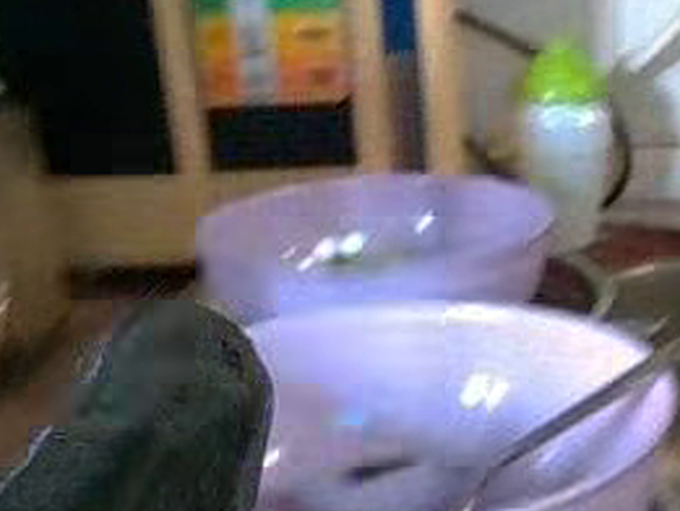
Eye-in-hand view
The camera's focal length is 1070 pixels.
**Question:** need distance pixel 415,405 to pixel 141,415
Report lengths in centimetres.
**Answer:** 24.5

**Question:** Looking at this photo, is pixel 350,202 farther from the camera than pixel 587,397?
**Answer:** Yes

**Question:** how far away is pixel 415,405 from the camera in this shot
Report lengths in centimetres.
**Answer:** 32.0

**Question:** Distance from pixel 183,327 to pixel 141,102 in centimetres?
**Answer:** 43.9

